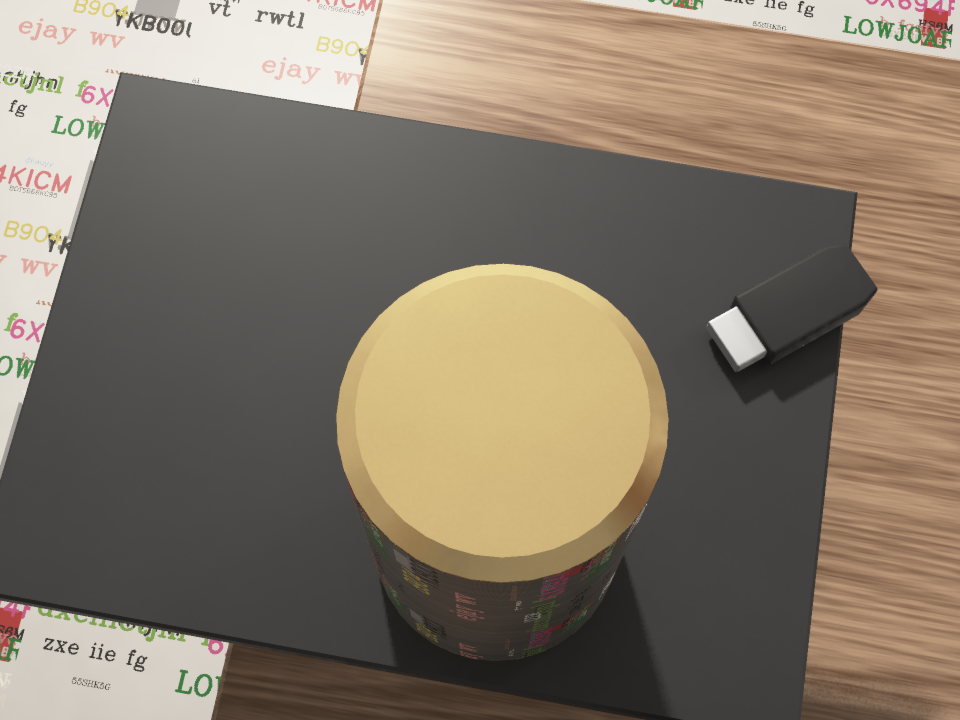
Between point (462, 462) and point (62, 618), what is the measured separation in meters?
1.00

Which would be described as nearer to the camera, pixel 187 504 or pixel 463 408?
pixel 463 408

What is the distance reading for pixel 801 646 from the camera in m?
0.40

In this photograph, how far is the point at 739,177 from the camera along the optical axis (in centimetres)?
44.2

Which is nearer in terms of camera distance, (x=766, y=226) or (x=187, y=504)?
(x=187, y=504)

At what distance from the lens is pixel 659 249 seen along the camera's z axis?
43.4cm

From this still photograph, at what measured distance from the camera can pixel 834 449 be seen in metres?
0.55

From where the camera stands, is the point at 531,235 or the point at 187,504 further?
the point at 531,235

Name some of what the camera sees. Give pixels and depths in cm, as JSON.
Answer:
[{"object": "plug", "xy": [793, 307], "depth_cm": 41.8}]

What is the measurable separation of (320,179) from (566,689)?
165 millimetres

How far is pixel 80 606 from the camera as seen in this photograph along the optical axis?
400mm

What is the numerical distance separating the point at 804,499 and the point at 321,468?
0.440 ft

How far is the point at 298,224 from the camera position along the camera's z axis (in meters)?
0.44

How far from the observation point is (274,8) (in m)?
1.40

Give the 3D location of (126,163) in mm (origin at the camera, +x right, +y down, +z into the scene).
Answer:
(-106, -59, 443)

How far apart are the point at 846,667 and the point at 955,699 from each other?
0.128 feet

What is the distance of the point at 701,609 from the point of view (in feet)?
1.31

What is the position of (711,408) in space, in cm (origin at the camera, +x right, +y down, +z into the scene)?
(6.5, 1.4, 41.9)
